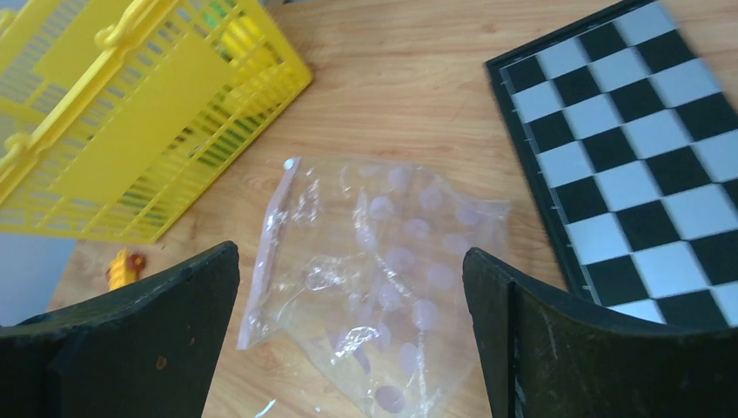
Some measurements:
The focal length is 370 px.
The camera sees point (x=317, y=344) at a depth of 427 mm.
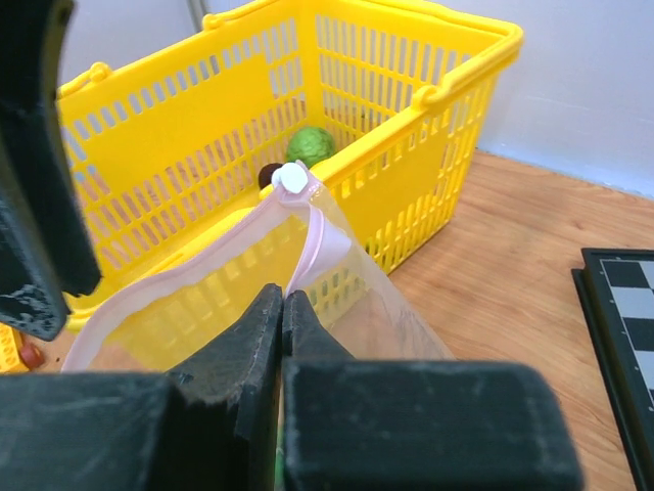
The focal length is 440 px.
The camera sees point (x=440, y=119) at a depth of 392 mm.
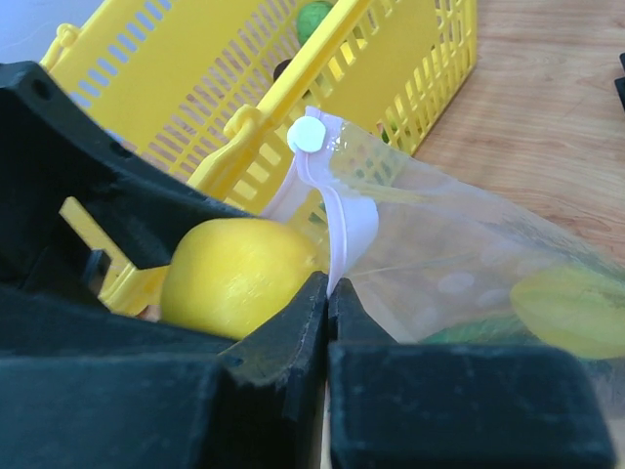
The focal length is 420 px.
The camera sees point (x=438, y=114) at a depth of 465 mm.
